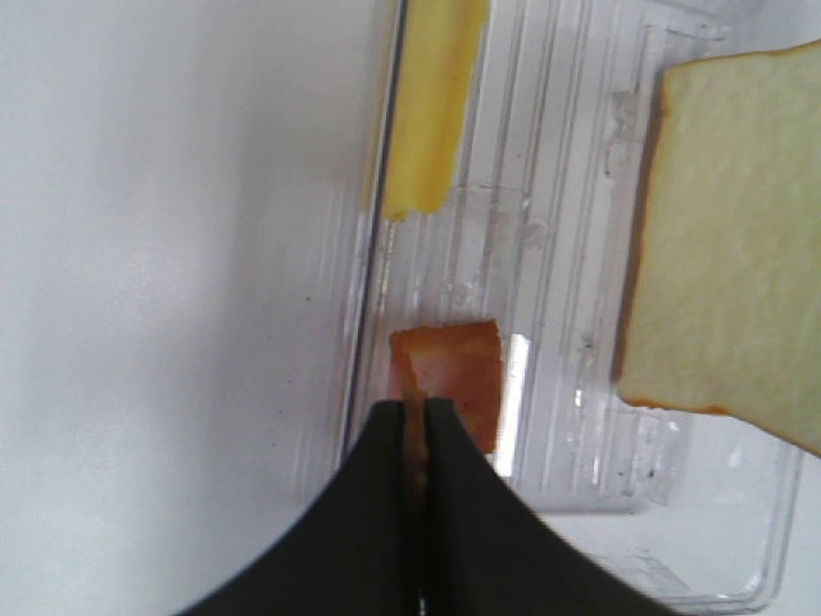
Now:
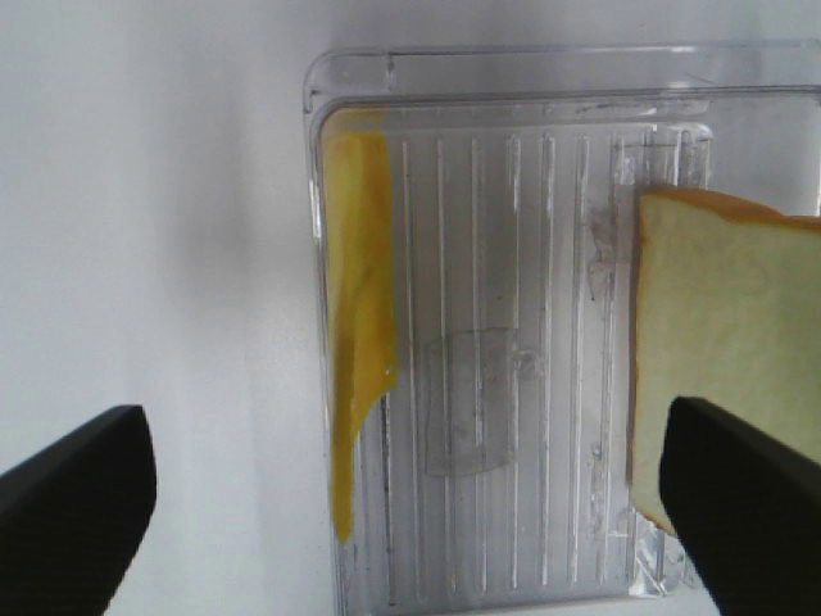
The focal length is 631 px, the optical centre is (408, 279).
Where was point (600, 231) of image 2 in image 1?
[624, 102]
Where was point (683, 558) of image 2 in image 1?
[654, 473]
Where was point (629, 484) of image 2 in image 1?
[615, 379]
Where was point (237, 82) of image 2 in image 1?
out of view
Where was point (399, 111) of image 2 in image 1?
out of view
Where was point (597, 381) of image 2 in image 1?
[597, 264]
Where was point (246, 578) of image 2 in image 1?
[190, 433]
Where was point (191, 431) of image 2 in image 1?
[160, 237]
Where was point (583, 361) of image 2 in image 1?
[587, 239]
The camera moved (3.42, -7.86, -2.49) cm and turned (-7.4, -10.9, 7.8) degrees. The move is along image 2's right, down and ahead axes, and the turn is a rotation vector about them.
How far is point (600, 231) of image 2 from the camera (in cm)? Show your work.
Same point in image 1: (624, 102)
Lens distortion: small
Corrected for the turn = (624, 102) rotated by (7.4, 10.9, -7.8) degrees = (748, -52)
Parallax in y = -52 − 231 = -283 px
Pixels from centre = -52 − 279 = -331 px
Depth = (focal length × move down − pixels from centre × move ahead) / parallax = (631 × (-7.86) − (-331) × (-2.49)) / (-283) = (-4959.66 − 824.19) / (-283) = -5783.85 / (-283) = 20.4 cm
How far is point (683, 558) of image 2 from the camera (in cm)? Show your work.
Same point in image 1: (654, 473)
Lens distortion: small
Corrected for the turn = (654, 473) rotated by (7.4, 10.9, -7.8) degrees = (817, 356)
Parallax in y = 356 − 558 = -202 px
Pixels from centre = 356 − 279 = 77 px
Depth = (focal length × move down − pixels from centre × move ahead) / parallax = (631 × (-7.86) − 77 × (-2.49)) / (-202) = (-4959.66 − (-191.73)) / (-202) = -4767.93 / (-202) = 23.6 cm
